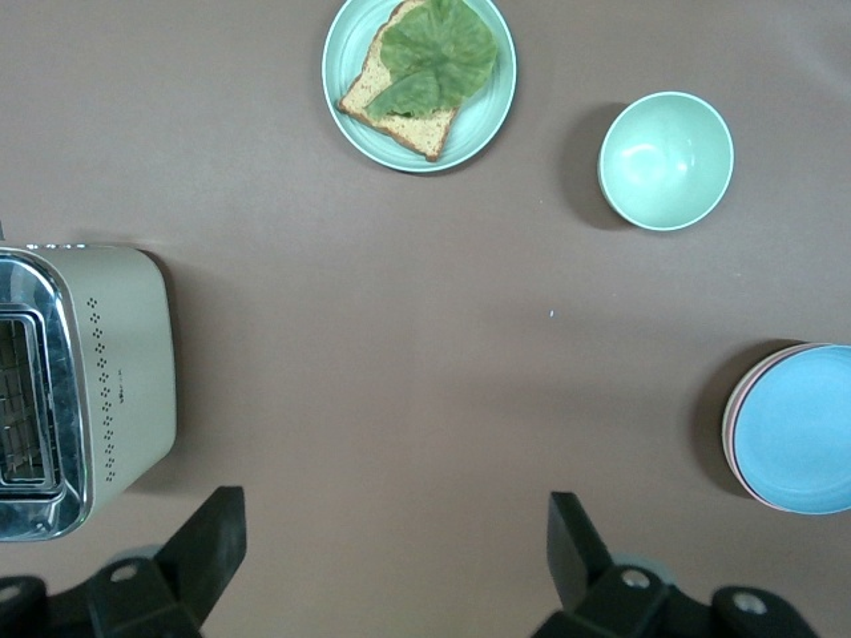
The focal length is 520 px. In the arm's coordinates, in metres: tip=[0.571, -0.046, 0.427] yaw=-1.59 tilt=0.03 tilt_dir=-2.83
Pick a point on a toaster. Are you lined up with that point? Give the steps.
Toaster: pixel (87, 352)
Where the gripper would land: (417, 335)
Offset right in the image ≈ -0.275 m
Offset up in the image ≈ 0.013 m, after correcting for the viewing angle (in raw pixels, the point is below the landing spot)
Image right, in the arm's axes = (cos(yaw), sin(yaw)) = (cos(-1.59), sin(-1.59)) = (-0.019, -1.000)
Image up, in the arm's axes = (-sin(yaw), cos(yaw)) = (1.000, -0.019)
Move = offset right × image right + offset up × image up = -0.275 × (-0.019, -1.000) + 0.013 × (1.000, -0.019) = (0.018, 0.275) m
New position = tip + move = (0.571, -0.046) + (0.018, 0.275) = (0.589, 0.229) m
Length of the move = √(0.018² + 0.275²) = 0.276 m
Lined up (within 0.02 m)? 0.276 ≥ 0.02, so no
